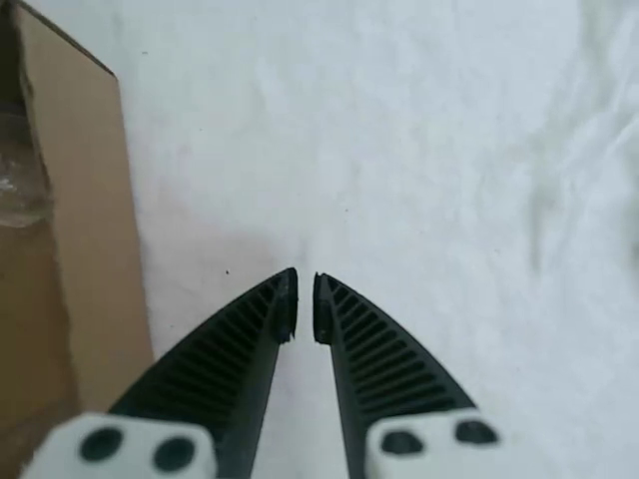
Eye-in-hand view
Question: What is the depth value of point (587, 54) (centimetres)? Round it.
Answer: 16 cm

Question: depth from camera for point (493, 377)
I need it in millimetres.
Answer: 158 mm

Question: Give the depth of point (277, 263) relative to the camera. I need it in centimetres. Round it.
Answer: 16 cm

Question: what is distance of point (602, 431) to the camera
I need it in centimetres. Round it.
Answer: 16 cm

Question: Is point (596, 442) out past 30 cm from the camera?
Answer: No

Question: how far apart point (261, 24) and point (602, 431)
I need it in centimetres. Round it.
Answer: 19 cm

